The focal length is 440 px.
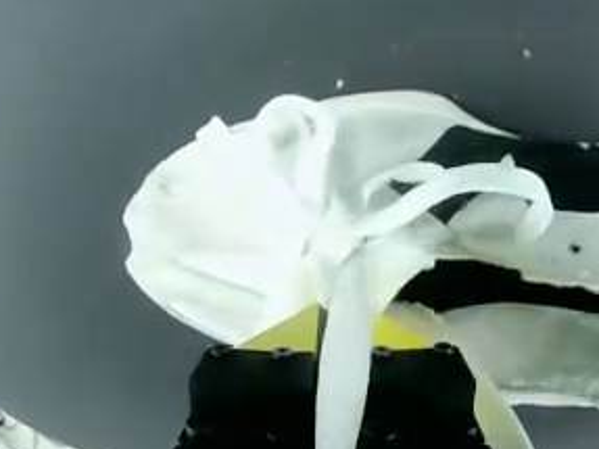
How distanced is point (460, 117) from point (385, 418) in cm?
14.1

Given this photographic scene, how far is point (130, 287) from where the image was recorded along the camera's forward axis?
23.6 cm

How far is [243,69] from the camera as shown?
19.6cm

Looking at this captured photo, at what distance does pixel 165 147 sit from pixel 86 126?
5.3 cm

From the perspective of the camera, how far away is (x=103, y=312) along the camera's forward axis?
246 millimetres

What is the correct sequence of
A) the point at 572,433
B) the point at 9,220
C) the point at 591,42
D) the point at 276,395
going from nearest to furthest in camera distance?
the point at 276,395
the point at 591,42
the point at 572,433
the point at 9,220

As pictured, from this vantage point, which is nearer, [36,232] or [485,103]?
[485,103]

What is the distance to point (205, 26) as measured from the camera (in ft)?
0.638

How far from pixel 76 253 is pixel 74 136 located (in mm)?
69

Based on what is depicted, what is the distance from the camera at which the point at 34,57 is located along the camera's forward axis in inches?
8.57

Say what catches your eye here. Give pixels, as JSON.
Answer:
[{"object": "tongue", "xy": [339, 305]}]

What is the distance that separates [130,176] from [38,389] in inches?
7.98

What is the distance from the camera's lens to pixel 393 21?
179 mm

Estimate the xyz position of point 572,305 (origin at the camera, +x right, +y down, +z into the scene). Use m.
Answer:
(0.109, 0.038, 0.154)

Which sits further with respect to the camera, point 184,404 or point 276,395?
point 184,404

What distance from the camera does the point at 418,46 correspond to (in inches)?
7.06

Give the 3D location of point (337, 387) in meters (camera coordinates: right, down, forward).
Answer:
(0.007, 0.034, 0.087)

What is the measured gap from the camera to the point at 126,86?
210 mm
